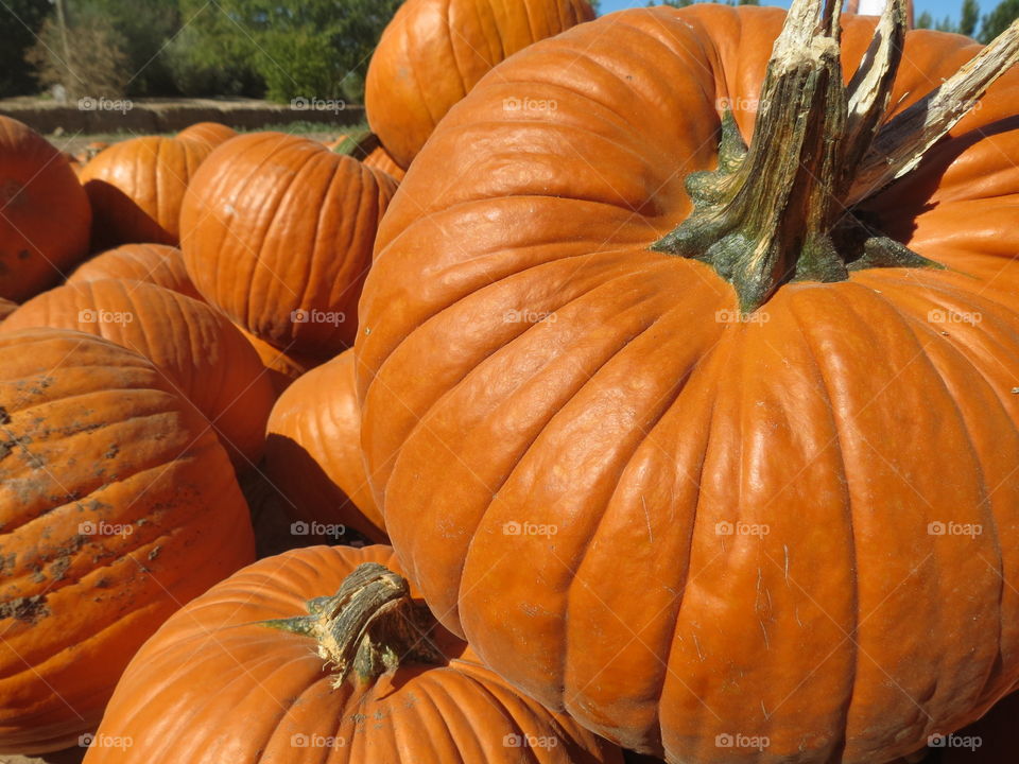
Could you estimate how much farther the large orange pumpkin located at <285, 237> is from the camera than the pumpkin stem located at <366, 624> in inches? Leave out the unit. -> 19.6
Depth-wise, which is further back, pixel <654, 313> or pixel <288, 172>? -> pixel <288, 172>
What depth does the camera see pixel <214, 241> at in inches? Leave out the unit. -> 44.4
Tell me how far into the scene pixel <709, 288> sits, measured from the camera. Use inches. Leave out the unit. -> 21.5
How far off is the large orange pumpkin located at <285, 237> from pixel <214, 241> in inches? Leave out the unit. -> 3.9
